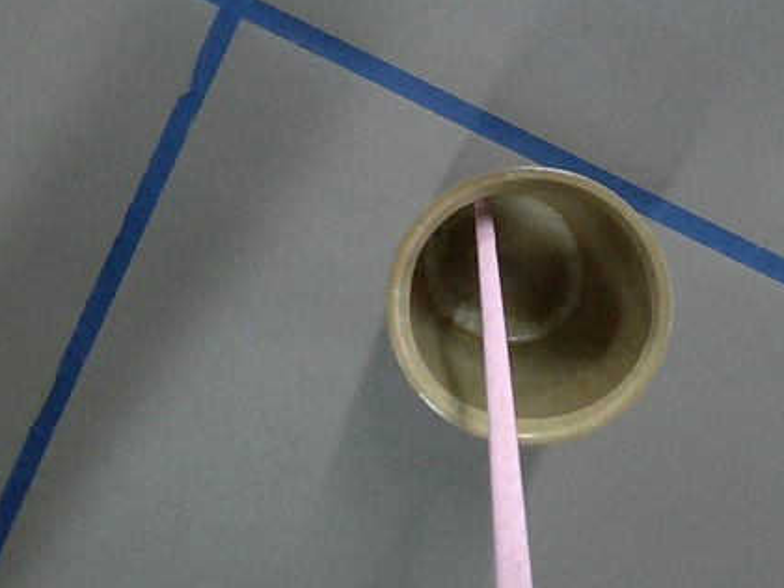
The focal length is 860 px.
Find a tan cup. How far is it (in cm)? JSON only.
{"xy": [585, 281], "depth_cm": 34.3}
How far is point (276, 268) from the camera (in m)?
0.376
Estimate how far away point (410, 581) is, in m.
0.392
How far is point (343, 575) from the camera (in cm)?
39.1
